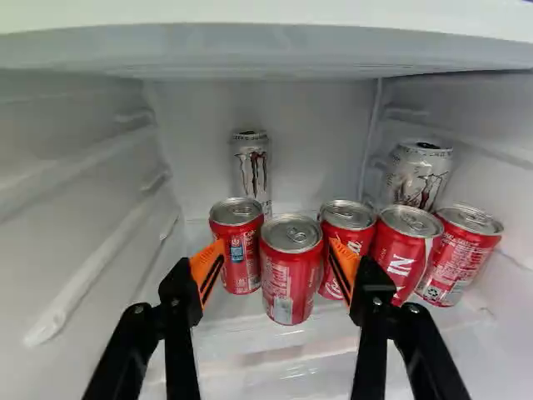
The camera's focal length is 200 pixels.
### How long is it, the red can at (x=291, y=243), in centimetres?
The longest visible dimension of the red can at (x=291, y=243) is 10.9 centimetres.

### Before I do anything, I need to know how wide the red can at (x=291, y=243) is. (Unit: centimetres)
The red can at (x=291, y=243) is roughly 5.3 centimetres across.

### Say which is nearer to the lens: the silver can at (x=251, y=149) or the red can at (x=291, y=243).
Between the silver can at (x=251, y=149) and the red can at (x=291, y=243), the one more in the foreground is the red can.

